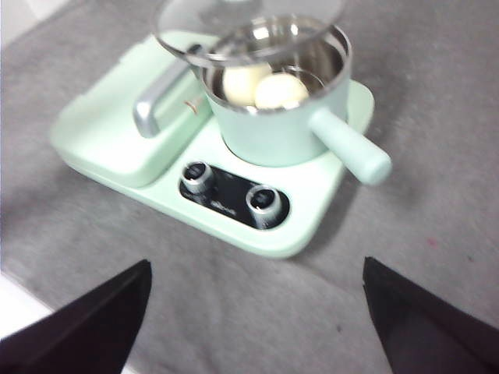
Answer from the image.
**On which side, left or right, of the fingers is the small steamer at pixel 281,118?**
right

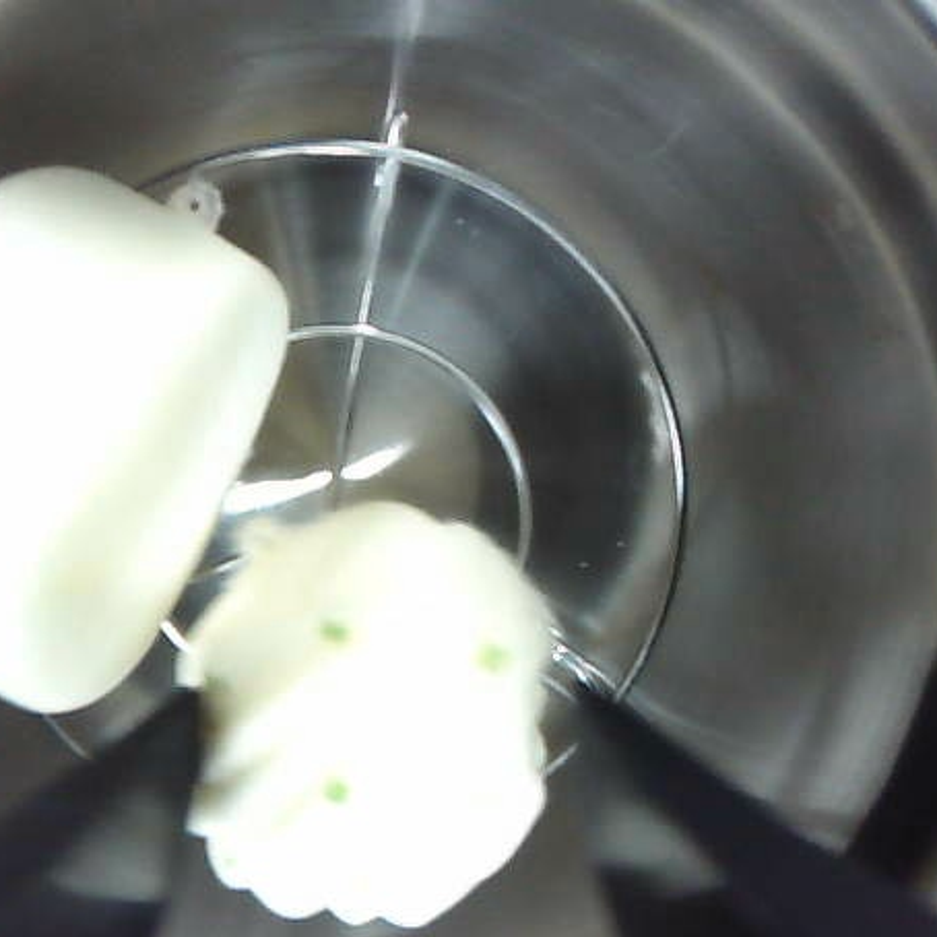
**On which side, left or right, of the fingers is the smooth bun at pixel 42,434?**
left

